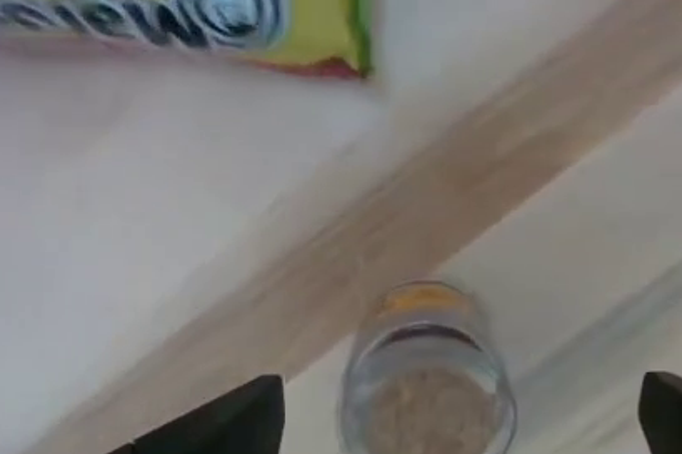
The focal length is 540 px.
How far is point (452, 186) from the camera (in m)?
0.155
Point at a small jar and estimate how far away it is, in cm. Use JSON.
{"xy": [427, 404], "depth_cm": 11.5}
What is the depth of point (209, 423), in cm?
8.1
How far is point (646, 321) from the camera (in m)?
0.167
